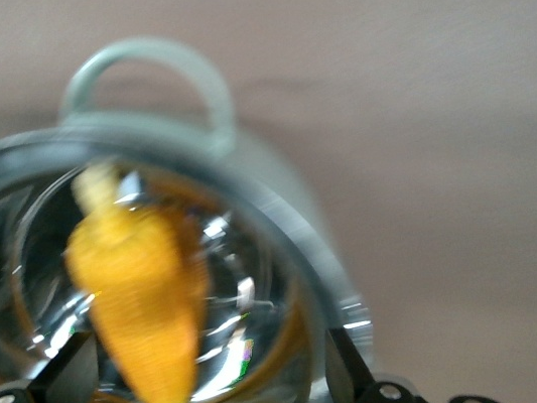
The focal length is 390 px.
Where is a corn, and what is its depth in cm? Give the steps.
Location: (143, 302)
Edges: (74, 281), (206, 298)
Span in pixels = sqrt((206 - 74)^2 + (298 - 281)^2) = 133 px
Actual span ≈ 6.9 cm
Depth = focal length * actual span / span in pixels = 390 * 6.9 / 133 = 20.2 cm
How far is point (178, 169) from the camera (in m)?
0.173
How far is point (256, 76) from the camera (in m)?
0.264
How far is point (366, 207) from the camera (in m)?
0.281
